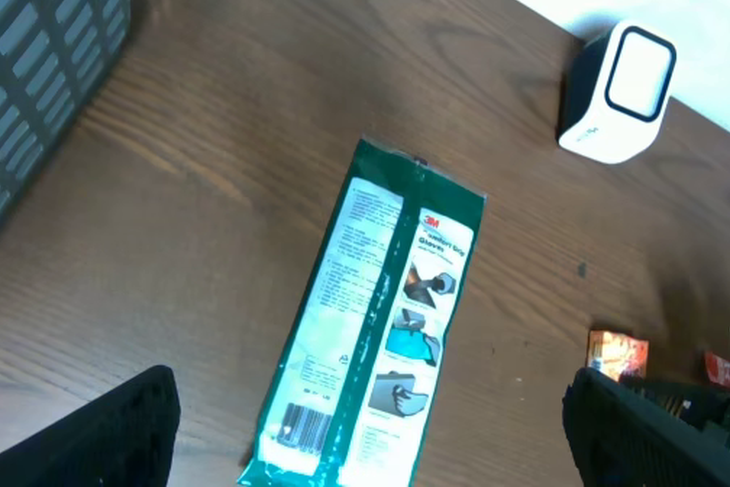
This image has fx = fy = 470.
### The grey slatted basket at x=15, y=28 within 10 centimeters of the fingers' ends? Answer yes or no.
no

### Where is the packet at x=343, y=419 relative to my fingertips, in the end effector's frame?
1.9 centimeters to the left; 22.8 centimeters down; 19.5 centimeters forward

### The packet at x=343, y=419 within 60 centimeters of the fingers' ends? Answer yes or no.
yes

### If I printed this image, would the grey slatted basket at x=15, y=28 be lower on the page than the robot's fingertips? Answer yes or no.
no

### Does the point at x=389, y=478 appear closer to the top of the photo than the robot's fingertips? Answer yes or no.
no

